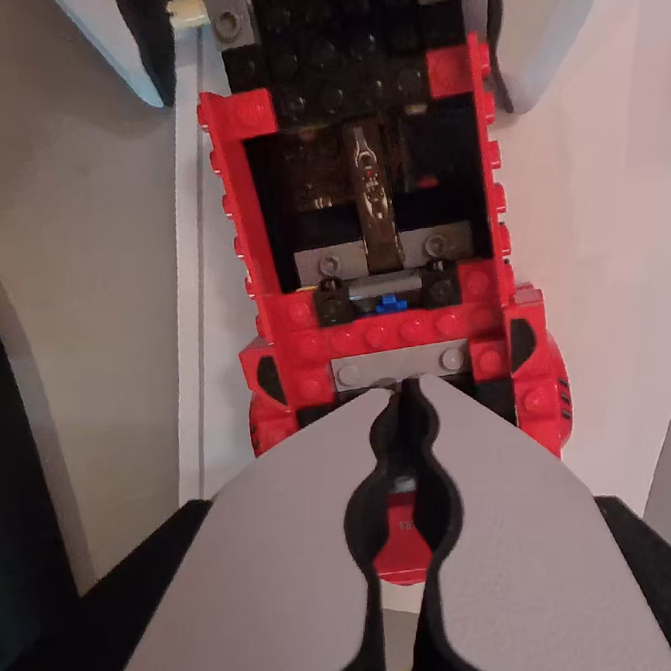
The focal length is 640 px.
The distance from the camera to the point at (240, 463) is 17.8 centimeters.
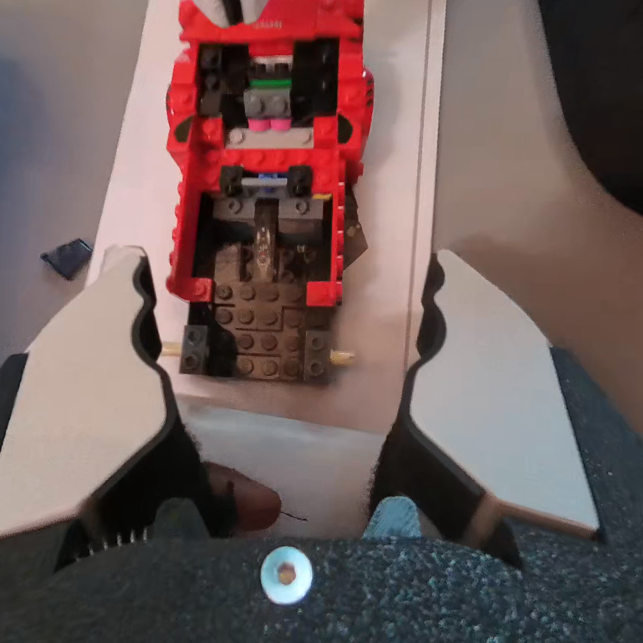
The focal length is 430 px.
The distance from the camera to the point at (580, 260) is 15.6 centimeters.
